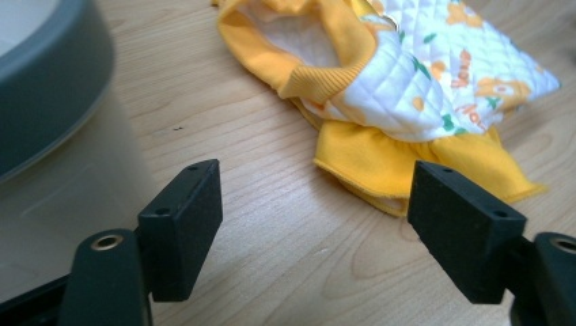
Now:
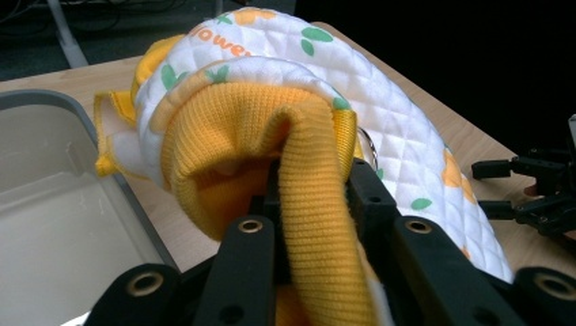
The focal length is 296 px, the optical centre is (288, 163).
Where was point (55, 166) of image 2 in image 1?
out of view
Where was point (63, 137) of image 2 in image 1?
out of view
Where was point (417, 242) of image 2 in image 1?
on the gripper
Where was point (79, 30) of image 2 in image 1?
out of view
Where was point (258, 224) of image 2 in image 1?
on the gripper
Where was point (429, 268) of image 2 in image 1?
on the gripper
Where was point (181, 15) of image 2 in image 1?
out of view
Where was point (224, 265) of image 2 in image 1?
on the gripper
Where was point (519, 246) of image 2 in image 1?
out of view
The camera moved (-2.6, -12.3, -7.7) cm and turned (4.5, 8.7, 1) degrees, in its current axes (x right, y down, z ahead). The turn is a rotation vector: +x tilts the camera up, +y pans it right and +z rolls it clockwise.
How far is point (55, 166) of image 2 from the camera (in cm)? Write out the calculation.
In image 1: out of view, so can't triangulate
Estimated depth ~ 25.2 cm
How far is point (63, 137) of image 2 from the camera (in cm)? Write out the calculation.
In image 1: out of view, so can't triangulate
Estimated depth ~ 23.9 cm
